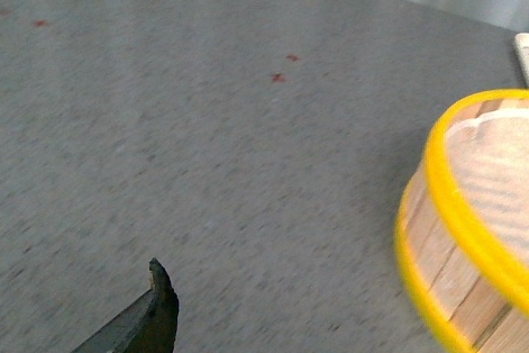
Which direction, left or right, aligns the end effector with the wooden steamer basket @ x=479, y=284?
Hmm, right.

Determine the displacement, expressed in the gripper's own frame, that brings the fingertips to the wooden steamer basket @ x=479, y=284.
The gripper should go 0.059 m to the right, 0.057 m down and 0.068 m forward.

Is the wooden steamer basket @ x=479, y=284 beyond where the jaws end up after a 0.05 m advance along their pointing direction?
Yes.

